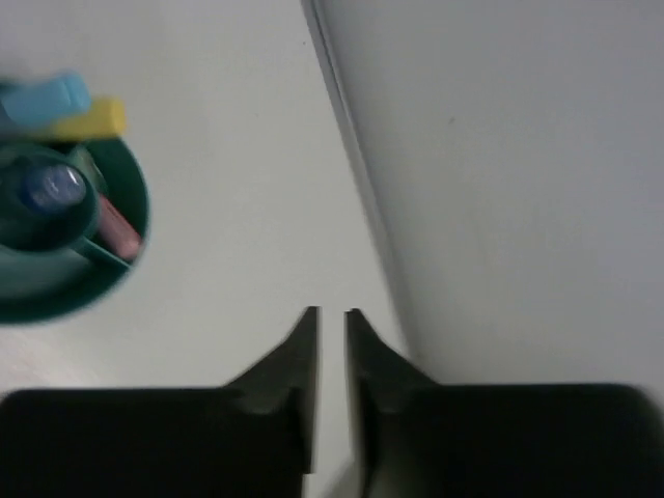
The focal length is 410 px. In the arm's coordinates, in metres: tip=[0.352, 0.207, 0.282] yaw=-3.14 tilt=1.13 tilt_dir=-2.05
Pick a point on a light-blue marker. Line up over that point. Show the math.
Light-blue marker: pixel (42, 99)
Spot straight below the gripper: (100, 296)
Offset right in the image: about -0.067 m
Offset up in the image: about 0.117 m
Image right, in the arm's axes = (cos(yaw), sin(yaw)) = (cos(-3.14), sin(-3.14)) = (-1.000, -0.002)
Image up, in the arm's axes = (-sin(yaw), cos(yaw)) = (0.002, -1.000)
Move = offset right * image right + offset up * image up = -0.067 * (-1.000, -0.002) + 0.117 * (0.002, -1.000) = (0.067, -0.117) m
New position = tip + move = (0.352, 0.207) + (0.067, -0.117) = (0.419, 0.090) m
Length of the move = sqrt(0.067^2 + (-0.117)^2) = 0.135 m
Already lined up (within 0.02 m)? 0.135 >= 0.02, so no
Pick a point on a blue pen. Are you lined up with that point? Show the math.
Blue pen: pixel (47, 187)
Spot straight below the gripper: (100, 296)
Offset right in the image: about -0.068 m
Offset up in the image: about 0.059 m
Image right, in the arm's axes = (cos(yaw), sin(yaw)) = (cos(-3.14), sin(-3.14)) = (-1.000, -0.002)
Image up, in the arm's axes = (-sin(yaw), cos(yaw)) = (0.002, -1.000)
Move = offset right * image right + offset up * image up = -0.068 * (-1.000, -0.002) + 0.059 * (0.002, -1.000) = (0.068, -0.059) m
New position = tip + move = (0.352, 0.207) + (0.068, -0.059) = (0.420, 0.148) m
Length of the move = sqrt(0.068^2 + (-0.059)^2) = 0.090 m
Lined up (within 0.02 m)? 0.090 >= 0.02, so no
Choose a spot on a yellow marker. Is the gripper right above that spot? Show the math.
Yellow marker: pixel (91, 118)
Spot straight below the gripper: (100, 296)
Offset right in the image: about -0.041 m
Offset up in the image: about 0.113 m
Image right, in the arm's axes = (cos(yaw), sin(yaw)) = (cos(-3.14), sin(-3.14)) = (-1.000, -0.002)
Image up, in the arm's axes = (-sin(yaw), cos(yaw)) = (0.002, -1.000)
Move = offset right * image right + offset up * image up = -0.041 * (-1.000, -0.002) + 0.113 * (0.002, -1.000) = (0.041, -0.113) m
New position = tip + move = (0.352, 0.207) + (0.041, -0.113) = (0.393, 0.094) m
Length of the move = sqrt(0.041^2 + (-0.113)^2) = 0.120 m
Lined up (within 0.02 m)? 0.120 >= 0.02, so no
